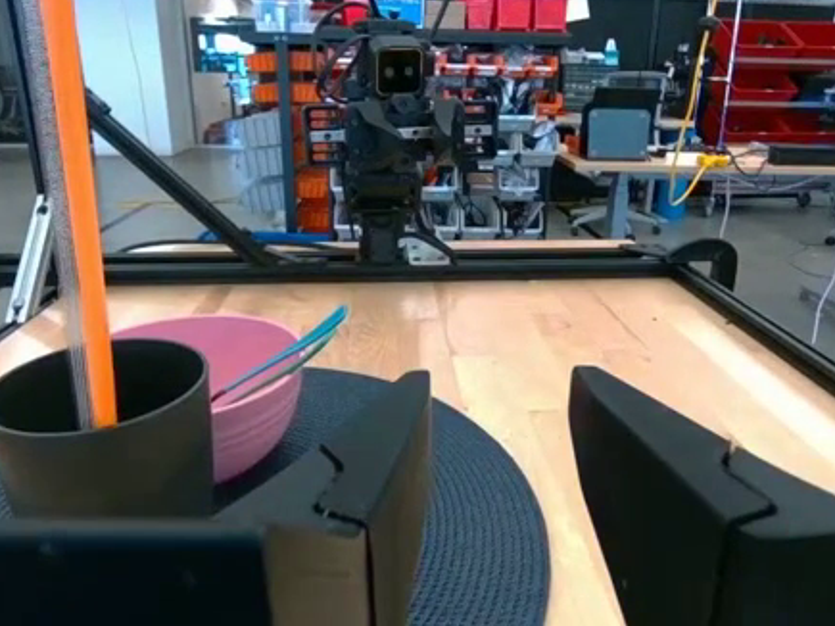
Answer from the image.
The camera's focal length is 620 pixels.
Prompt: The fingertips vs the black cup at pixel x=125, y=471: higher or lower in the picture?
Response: The fingertips are higher in the picture.

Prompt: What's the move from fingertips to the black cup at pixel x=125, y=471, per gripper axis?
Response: 4.6 inches left, 3.0 inches down and 3.0 inches forward from the fingertips.

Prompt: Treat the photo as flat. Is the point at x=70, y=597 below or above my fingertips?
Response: In the photo, the point at x=70, y=597 is below the fingertips.

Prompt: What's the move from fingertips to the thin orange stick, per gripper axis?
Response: 4.0 inches left, 1.6 inches up and 2.5 inches forward from the fingertips.

